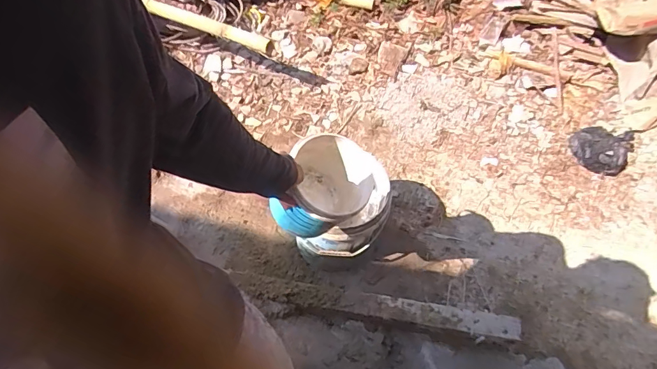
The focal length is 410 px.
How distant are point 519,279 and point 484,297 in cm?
14.7

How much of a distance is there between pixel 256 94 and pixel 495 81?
3.597 ft

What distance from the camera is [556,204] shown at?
5.258 ft

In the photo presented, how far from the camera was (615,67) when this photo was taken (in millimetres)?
1944

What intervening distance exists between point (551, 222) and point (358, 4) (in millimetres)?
1350

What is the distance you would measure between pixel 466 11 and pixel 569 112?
0.69 m

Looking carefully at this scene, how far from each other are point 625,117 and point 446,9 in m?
0.95

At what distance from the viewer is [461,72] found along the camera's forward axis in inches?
75.68

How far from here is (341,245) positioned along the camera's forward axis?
1.23 metres

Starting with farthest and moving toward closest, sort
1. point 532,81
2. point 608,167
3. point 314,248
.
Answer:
point 532,81
point 608,167
point 314,248

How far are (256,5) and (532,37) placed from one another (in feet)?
4.42

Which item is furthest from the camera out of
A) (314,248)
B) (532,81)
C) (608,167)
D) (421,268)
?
(532,81)

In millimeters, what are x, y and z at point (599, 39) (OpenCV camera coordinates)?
(1293, -691, 1972)

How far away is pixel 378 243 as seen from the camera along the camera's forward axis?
58.33 inches

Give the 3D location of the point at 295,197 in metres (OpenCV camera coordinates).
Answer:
(-0.062, 0.025, 0.774)

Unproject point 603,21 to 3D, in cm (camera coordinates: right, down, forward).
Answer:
(121.6, -72.2, 182.5)

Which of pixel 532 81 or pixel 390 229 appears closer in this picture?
pixel 390 229

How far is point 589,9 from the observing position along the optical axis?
76.37 inches

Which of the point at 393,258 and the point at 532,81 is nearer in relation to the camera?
the point at 393,258

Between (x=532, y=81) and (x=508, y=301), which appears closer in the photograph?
(x=508, y=301)

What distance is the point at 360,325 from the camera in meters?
1.28

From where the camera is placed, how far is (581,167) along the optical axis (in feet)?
5.50

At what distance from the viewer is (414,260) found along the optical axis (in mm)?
1456
